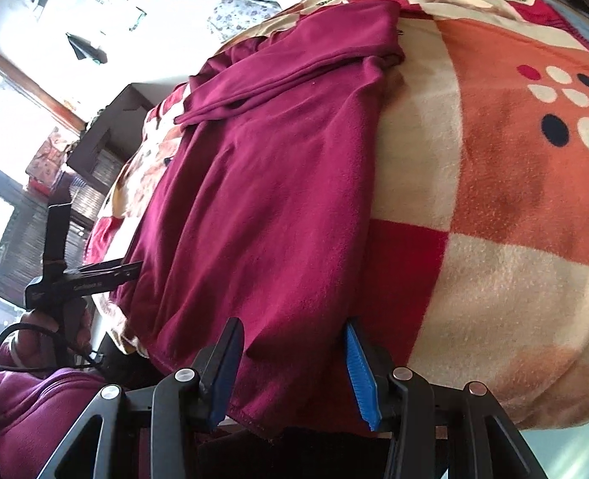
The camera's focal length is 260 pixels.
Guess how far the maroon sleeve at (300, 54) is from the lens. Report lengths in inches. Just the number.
11.4

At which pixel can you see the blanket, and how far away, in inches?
(497, 212), 4.4 inches

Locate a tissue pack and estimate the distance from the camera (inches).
not in view

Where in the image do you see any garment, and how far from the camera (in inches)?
(265, 191), 8.0 inches

